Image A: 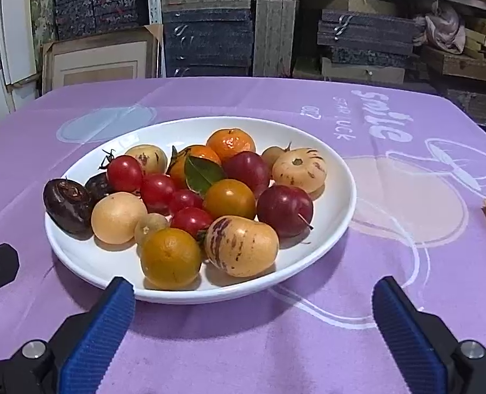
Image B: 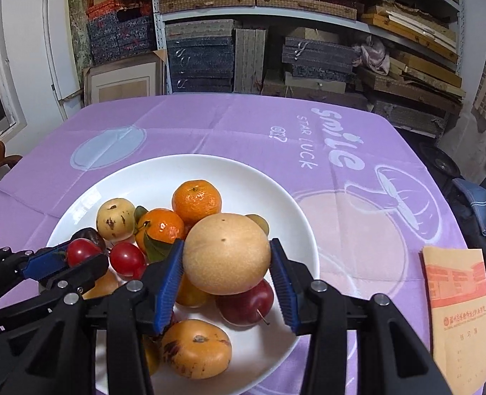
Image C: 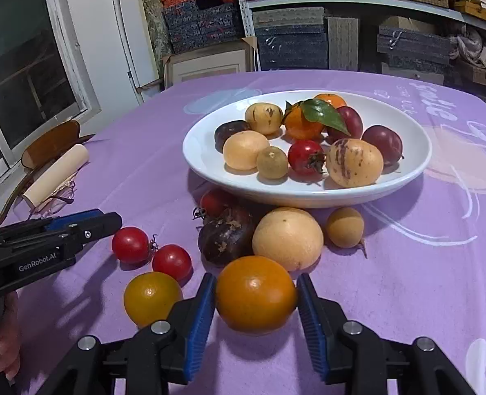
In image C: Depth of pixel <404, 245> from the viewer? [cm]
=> Approx. 15.7 centimeters.
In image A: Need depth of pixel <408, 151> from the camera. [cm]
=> Approx. 39.5 centimeters.
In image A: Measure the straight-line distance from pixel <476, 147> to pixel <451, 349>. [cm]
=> Approx. 47.1 centimeters.
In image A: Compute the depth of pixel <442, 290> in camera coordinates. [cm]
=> Approx. 20.7 centimeters.
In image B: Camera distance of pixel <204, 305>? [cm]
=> Approx. 16.0 centimeters.
